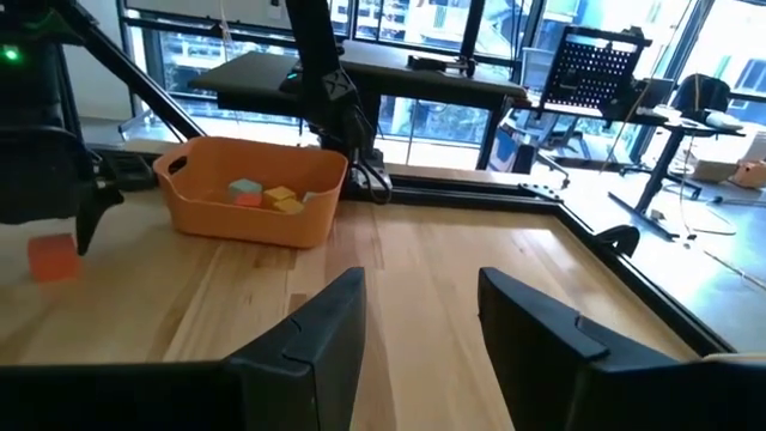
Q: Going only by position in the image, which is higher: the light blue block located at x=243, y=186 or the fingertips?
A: the light blue block located at x=243, y=186
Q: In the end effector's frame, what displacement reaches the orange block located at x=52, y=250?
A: left: 0.313 m, then down: 0.094 m, then forward: 0.215 m
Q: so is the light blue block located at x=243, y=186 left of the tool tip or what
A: yes
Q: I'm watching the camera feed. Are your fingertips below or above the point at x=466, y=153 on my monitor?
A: below
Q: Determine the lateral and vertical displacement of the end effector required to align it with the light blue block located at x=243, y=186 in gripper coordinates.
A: left: 0.201 m, then down: 0.084 m
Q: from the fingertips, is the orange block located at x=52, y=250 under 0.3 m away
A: no
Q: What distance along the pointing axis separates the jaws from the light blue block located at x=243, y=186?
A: 0.389 m
